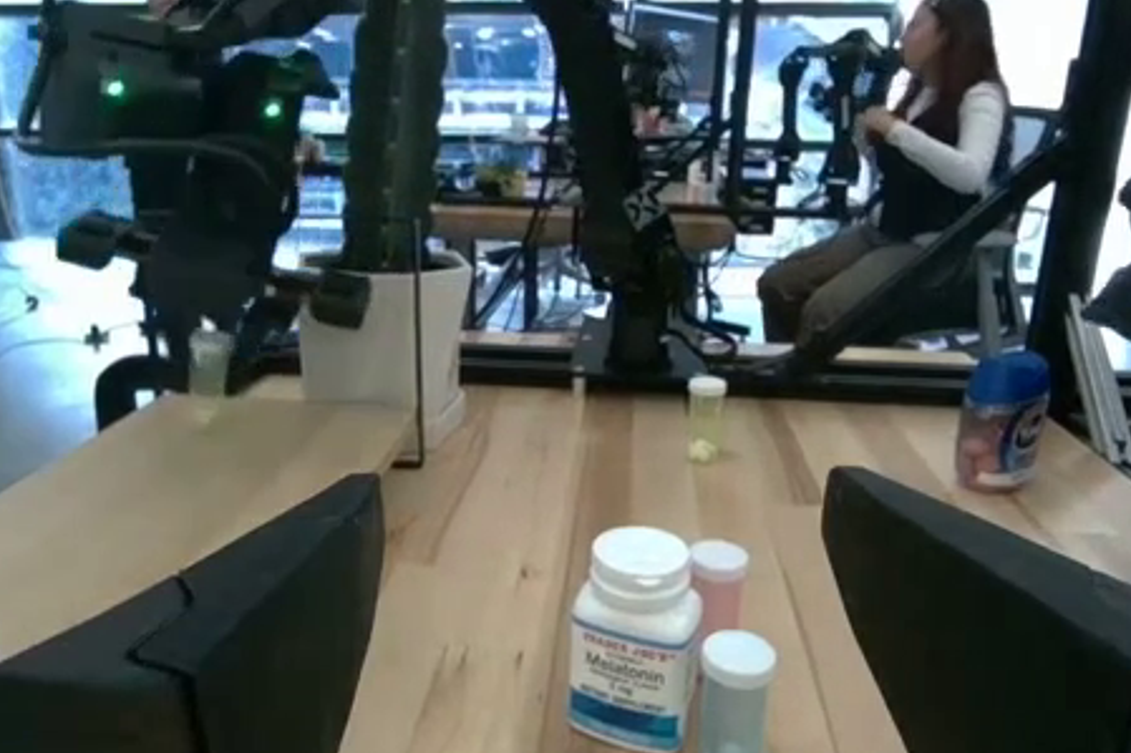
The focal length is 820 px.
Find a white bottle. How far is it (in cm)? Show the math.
Pixel: (636, 610)
Edges: (620, 747), (647, 527)
Size in pixels = sqrt((647 - 620)^2 + (747 - 527)^2) = 222 px
True size: about 9.1 cm
Depth = focal length * true size / size in pixels = 820 * 9.1 / 222 = 33.6 cm
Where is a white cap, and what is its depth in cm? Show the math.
Pixel: (736, 656)
Edges: (704, 659), (774, 659)
Size in pixels = 774 - 704 = 70 px
True size: about 2.5 cm
Depth = focal length * true size / size in pixels = 820 * 2.5 / 70 = 29.3 cm
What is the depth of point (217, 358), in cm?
53.0
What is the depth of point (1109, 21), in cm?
65.0
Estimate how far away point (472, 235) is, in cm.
217.9
